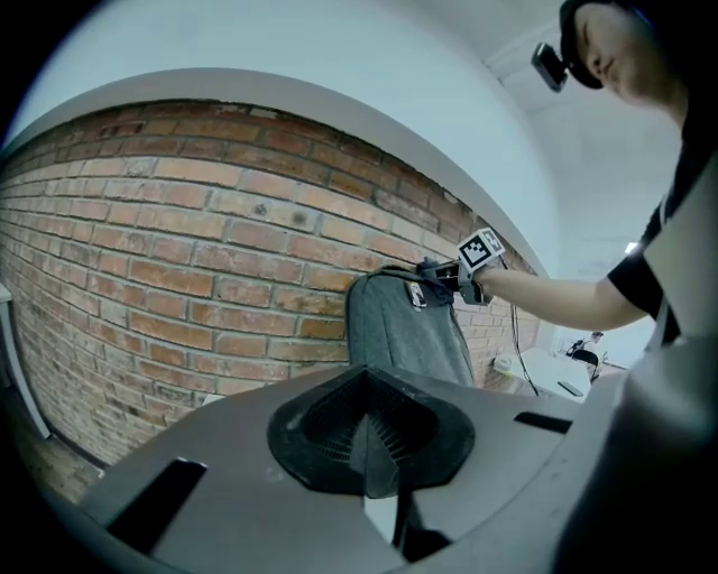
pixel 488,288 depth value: 32.0cm.
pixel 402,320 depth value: 30.6cm.
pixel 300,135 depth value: 30.7cm.
